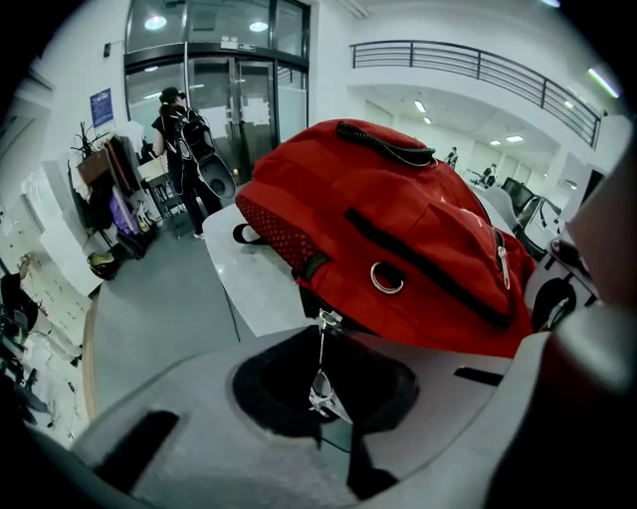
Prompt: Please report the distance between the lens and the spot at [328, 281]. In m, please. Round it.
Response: Around 0.12 m

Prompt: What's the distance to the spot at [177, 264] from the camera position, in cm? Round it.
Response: Around 115 cm

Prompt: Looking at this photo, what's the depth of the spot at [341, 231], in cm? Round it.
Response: Around 13 cm

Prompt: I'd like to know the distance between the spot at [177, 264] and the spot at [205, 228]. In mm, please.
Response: Around 1500 mm

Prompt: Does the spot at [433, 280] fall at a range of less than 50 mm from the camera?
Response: No

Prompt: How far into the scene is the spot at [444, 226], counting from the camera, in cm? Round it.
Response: Around 10 cm

